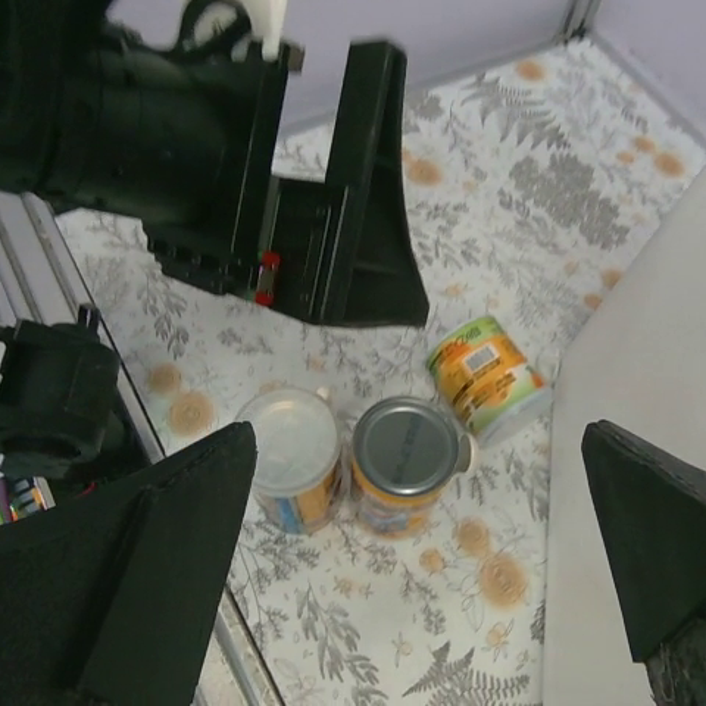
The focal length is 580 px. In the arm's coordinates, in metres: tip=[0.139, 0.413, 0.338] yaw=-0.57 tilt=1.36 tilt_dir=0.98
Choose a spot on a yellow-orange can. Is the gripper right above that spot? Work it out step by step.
Yellow-orange can: at (484, 375)
Where the gripper would land: (377, 583)
Offset right in the image ≈ 0.076 m
Offset up in the image ≈ 0.147 m
Image right, in the arm's axes = (cos(yaw), sin(yaw)) = (cos(-0.57), sin(-0.57)) = (0.842, -0.540)
Image up, in the arm's axes = (-sin(yaw), cos(yaw)) = (0.540, 0.842)
Move = offset right × image right + offset up × image up = 0.076 × (0.842, -0.540) + 0.147 × (0.540, 0.842) = (0.143, 0.083) m
Goal = tip + move = (0.139, 0.413) + (0.143, 0.083) = (0.282, 0.496) m
Distance to move = √(0.143² + 0.083²) = 0.165 m
Lined up (within 0.02 m)? 0.165 ≥ 0.02, so no
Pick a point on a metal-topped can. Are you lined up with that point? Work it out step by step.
Metal-topped can: at (409, 447)
Where the gripper would land: (377, 583)
Offset right in the image ≈ 0.012 m
Offset up in the image ≈ 0.061 m
Image right, in the arm's axes = (cos(yaw), sin(yaw)) = (cos(-0.57), sin(-0.57)) = (0.842, -0.540)
Image up, in the arm's axes = (-sin(yaw), cos(yaw)) = (0.540, 0.842)
Move = offset right × image right + offset up × image up = 0.012 × (0.842, -0.540) + 0.061 × (0.540, 0.842) = (0.043, 0.045) m
Goal = tip + move = (0.139, 0.413) + (0.043, 0.045) = (0.182, 0.458) m
Distance to move = √(0.043² + 0.045²) = 0.062 m
Lined up (within 0.02 m)? 0.062 ≥ 0.02, so no
